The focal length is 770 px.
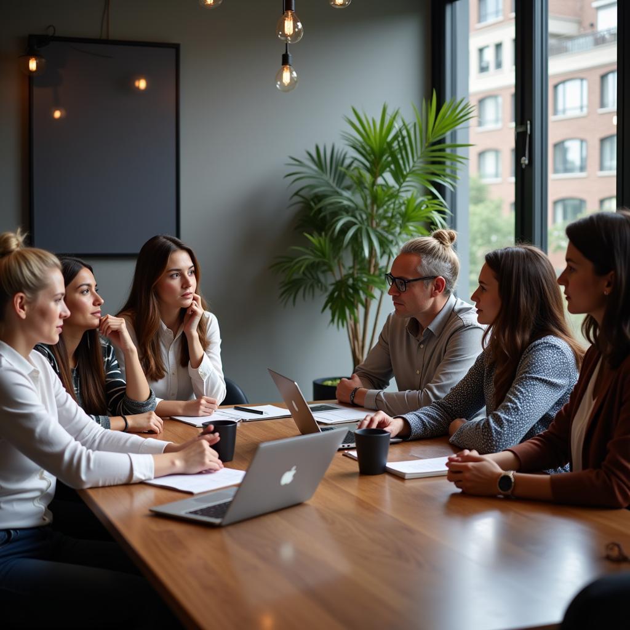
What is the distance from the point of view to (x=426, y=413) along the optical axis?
2279mm

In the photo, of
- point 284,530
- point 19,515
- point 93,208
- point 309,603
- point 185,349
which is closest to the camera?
point 309,603

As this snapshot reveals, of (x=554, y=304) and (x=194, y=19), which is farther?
(x=194, y=19)

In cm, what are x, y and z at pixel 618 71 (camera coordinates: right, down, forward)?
(134, -108, 342)

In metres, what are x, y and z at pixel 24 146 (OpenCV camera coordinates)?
(-1.59, -0.92, 4.23)

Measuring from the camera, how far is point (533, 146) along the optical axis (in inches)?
158

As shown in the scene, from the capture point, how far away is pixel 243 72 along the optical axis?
181 inches

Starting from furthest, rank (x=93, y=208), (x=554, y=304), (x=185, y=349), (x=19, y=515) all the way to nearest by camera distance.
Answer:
(x=93, y=208) > (x=185, y=349) > (x=554, y=304) > (x=19, y=515)

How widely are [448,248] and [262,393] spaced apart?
216cm

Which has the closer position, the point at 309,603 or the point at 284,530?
the point at 309,603

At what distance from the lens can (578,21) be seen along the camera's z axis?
3.69 m

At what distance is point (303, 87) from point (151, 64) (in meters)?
0.92

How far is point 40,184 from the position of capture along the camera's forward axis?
167 inches

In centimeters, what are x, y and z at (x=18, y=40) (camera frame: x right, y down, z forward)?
(-160, -148, 416)

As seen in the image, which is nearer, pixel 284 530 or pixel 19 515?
pixel 284 530

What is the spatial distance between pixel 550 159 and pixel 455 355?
5.71ft

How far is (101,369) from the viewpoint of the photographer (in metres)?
2.62

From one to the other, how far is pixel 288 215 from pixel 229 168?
455 millimetres

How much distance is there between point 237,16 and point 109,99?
0.92m

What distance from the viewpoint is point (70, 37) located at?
4.22 metres

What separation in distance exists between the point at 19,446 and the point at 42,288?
1.23 feet

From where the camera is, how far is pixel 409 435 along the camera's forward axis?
7.25 feet

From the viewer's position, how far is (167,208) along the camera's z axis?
4469 mm
